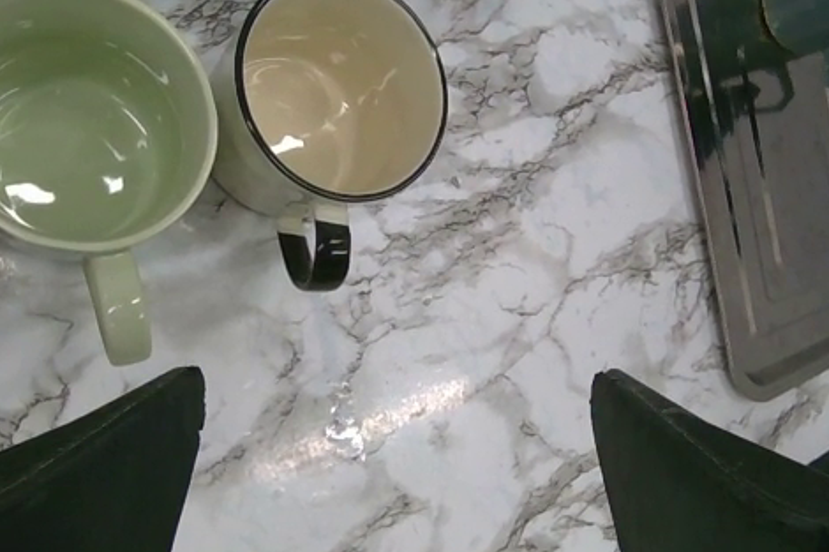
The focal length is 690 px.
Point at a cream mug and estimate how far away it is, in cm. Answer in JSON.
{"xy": [332, 85], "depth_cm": 34.5}
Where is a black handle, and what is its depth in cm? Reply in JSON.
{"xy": [316, 272], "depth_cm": 27.3}
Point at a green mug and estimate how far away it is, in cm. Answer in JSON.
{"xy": [64, 111], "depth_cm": 29.3}
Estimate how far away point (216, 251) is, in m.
0.324
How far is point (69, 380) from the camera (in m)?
0.293
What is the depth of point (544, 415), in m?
0.417
